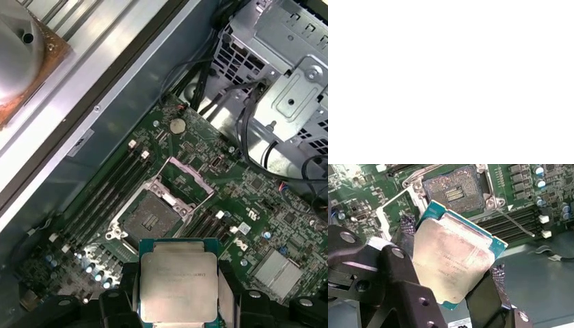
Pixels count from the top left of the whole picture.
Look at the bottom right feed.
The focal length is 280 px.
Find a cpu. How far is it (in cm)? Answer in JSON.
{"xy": [457, 263], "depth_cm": 13.6}
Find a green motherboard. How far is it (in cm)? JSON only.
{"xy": [353, 179], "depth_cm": 30.8}
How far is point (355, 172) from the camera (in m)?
0.303
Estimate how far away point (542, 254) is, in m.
0.329
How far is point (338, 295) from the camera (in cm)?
10.6
